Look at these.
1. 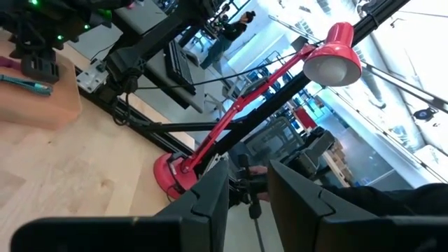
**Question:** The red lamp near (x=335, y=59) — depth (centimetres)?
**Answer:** 46.8 cm

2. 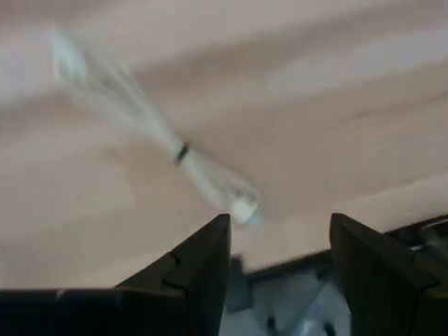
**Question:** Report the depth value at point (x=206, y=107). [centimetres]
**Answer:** 21.3 cm

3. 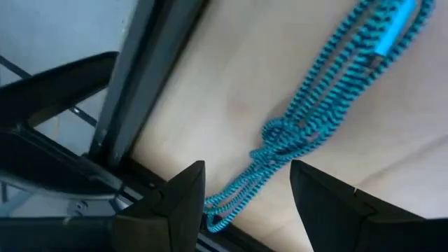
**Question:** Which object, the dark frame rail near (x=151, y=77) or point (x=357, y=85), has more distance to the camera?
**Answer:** the dark frame rail near (x=151, y=77)

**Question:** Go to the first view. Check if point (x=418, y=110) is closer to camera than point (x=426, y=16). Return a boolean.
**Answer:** false

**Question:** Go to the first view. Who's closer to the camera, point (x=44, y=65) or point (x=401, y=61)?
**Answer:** point (x=44, y=65)

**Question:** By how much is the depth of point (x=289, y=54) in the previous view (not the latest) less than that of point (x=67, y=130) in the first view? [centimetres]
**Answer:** 29.4 cm

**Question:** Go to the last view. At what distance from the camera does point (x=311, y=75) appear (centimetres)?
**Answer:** 9.2 cm

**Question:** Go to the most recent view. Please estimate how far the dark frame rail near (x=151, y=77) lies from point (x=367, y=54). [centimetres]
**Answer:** 9.0 cm

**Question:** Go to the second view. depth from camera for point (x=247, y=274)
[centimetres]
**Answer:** 26.7 cm

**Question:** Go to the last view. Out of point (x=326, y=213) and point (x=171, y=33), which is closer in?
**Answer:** point (x=326, y=213)

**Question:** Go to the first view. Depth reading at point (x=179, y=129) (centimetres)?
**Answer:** 68.8 cm

